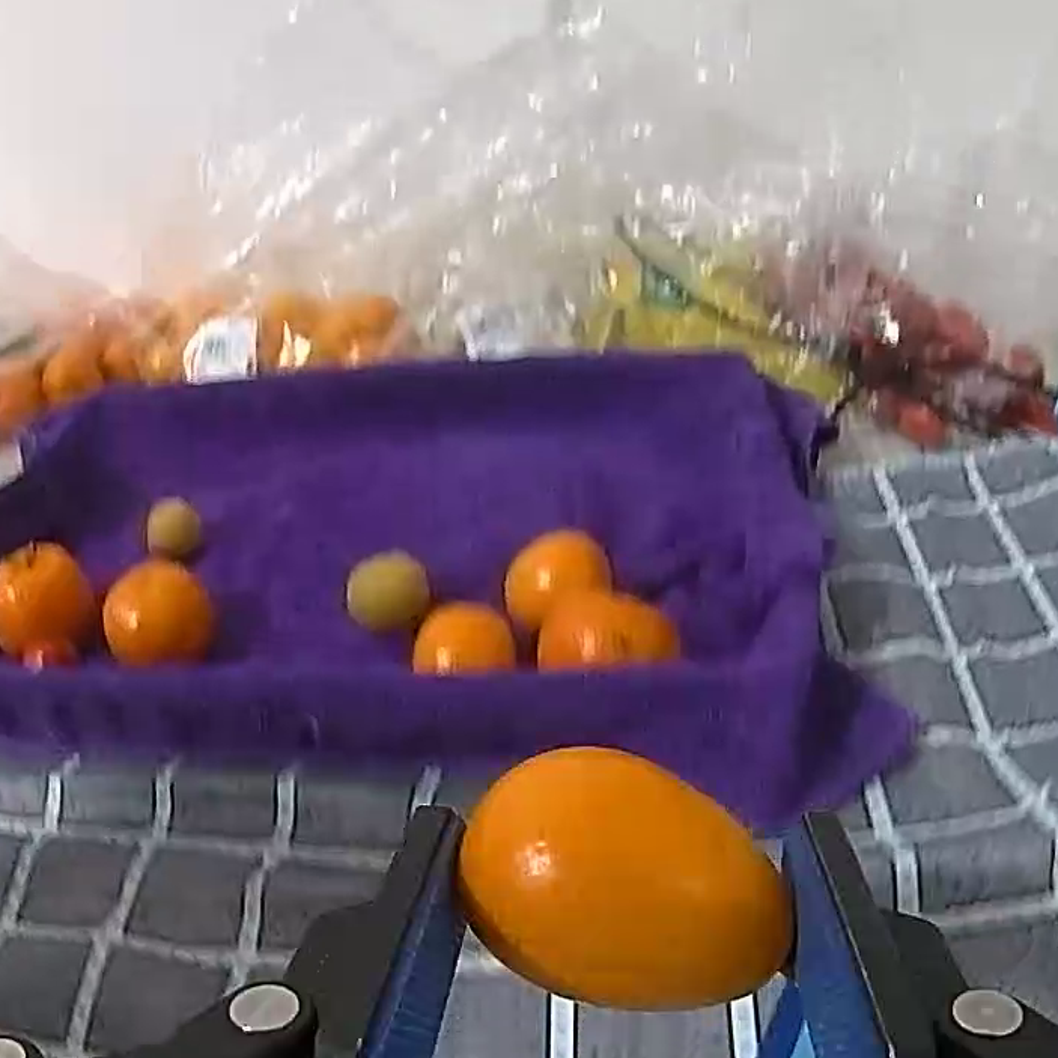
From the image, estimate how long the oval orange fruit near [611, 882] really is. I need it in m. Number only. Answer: 0.041
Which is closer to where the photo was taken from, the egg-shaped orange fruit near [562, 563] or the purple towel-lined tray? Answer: egg-shaped orange fruit
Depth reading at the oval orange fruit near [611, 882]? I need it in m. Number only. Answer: 0.099
